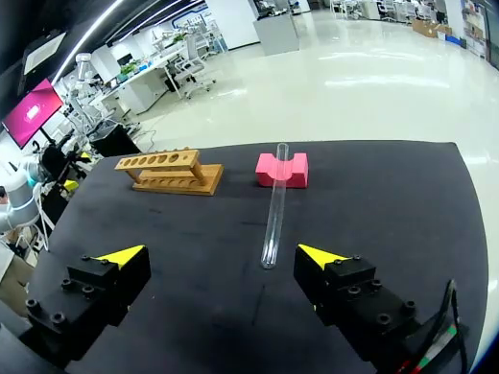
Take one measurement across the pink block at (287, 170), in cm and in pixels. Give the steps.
Actual span ≈ 8.1 cm
Endpoints: (255, 170), (307, 170)
Span in pixels = 307 - 255 = 52 px
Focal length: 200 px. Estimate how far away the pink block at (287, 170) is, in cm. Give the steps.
Distance from the camera = focal length · actual span / span in pixels = 200 · 8.1 / 52 = 31.2 cm
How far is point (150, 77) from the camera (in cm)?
351.8
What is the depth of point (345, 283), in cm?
6.1
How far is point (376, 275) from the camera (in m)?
0.177
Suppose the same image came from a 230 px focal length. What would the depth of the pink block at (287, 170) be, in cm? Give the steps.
Distance from the camera = focal length · actual span / span in pixels = 230 · 8.1 / 52 = 35.8 cm
